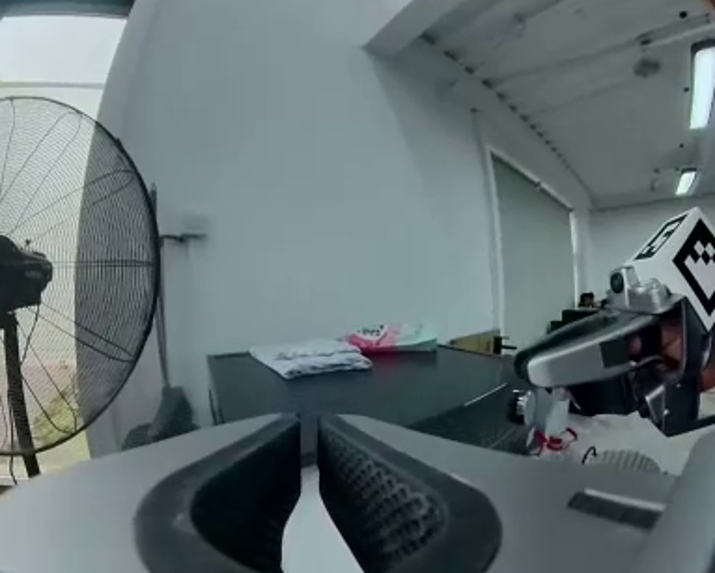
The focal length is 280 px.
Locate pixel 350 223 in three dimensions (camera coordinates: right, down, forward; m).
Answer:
(-0.031, -0.288, 1.261)

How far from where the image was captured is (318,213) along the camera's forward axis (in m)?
1.156

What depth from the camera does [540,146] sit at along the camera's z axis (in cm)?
302.9

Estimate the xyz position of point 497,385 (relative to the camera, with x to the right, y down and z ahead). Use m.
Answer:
(0.241, 0.168, 0.456)

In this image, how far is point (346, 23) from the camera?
4.343ft

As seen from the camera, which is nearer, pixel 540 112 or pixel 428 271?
pixel 428 271

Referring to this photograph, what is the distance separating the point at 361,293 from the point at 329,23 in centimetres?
154.2

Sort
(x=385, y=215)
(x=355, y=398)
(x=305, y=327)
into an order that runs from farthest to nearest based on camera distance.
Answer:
(x=385, y=215)
(x=305, y=327)
(x=355, y=398)

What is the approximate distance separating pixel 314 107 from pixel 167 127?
2.209ft

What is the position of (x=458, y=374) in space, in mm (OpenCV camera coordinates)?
(197, 170, 534)

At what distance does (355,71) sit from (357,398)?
1642mm

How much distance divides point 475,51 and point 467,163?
91.6 centimetres

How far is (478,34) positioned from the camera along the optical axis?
1576mm

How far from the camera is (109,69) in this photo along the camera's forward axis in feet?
2.002

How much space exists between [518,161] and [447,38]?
1630 mm

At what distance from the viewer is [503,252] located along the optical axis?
2.502 meters

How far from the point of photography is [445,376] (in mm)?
524

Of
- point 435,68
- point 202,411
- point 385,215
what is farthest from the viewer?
point 435,68

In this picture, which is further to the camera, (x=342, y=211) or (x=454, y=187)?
(x=454, y=187)

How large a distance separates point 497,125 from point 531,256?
4.773ft

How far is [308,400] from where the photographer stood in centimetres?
41.1

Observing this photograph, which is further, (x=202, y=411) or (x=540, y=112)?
(x=540, y=112)

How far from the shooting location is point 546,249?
3.402 m
